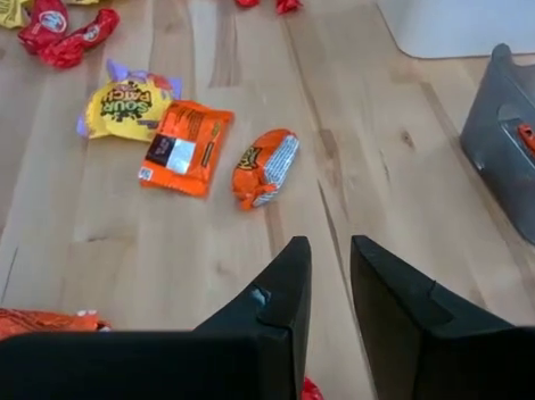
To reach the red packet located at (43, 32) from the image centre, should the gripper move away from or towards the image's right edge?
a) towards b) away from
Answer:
b) away from
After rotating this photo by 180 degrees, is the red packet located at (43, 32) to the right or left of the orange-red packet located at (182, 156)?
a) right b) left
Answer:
a) right
